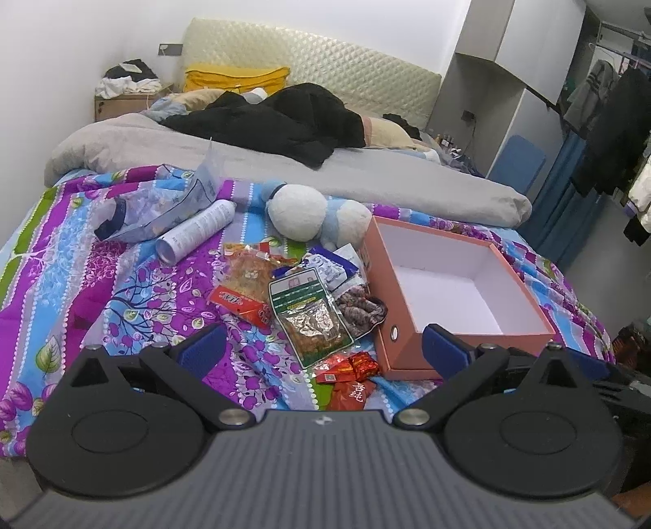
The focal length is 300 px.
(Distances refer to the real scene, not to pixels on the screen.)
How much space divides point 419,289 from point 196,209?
0.509 meters

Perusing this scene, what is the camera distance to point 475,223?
3.472 feet

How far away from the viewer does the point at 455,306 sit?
647 mm

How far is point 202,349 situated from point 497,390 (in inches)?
4.30

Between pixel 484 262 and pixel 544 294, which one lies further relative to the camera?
pixel 544 294

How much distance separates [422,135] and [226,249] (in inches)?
64.62

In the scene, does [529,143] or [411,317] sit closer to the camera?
[411,317]

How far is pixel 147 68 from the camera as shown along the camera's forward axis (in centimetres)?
150.8

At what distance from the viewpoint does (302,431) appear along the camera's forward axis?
0.055 m

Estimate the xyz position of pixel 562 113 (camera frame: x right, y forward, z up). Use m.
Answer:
(1.903, 1.680, 1.135)

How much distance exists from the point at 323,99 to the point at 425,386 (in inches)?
39.87

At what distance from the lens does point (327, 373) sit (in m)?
0.433

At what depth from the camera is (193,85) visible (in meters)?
1.522

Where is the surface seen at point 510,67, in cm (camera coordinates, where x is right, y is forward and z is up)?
(123.8, 145.5, 124.9)

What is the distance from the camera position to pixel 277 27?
1.594 m

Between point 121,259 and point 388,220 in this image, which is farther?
point 388,220

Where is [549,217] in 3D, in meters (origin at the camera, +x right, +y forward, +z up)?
(1.982, 2.133, 0.328)

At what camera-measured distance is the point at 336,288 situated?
1.859ft

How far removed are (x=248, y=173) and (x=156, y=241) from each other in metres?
0.344

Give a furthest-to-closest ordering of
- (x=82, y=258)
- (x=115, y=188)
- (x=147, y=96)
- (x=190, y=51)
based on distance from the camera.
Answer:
(x=190, y=51) → (x=147, y=96) → (x=115, y=188) → (x=82, y=258)

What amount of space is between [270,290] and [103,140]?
0.712 meters

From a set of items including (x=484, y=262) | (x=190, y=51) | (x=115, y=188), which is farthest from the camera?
(x=190, y=51)

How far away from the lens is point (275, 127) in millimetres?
897
